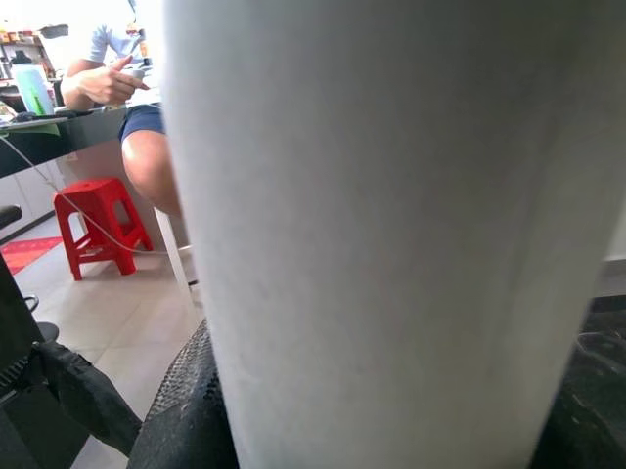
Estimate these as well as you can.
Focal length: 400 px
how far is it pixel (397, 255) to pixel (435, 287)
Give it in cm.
0.7 cm
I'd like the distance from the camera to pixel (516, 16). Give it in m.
0.039 m
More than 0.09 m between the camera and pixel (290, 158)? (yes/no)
no
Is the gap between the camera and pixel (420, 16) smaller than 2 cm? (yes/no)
no
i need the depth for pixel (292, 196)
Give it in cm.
4.7 cm
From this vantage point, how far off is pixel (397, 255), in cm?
4.8 cm
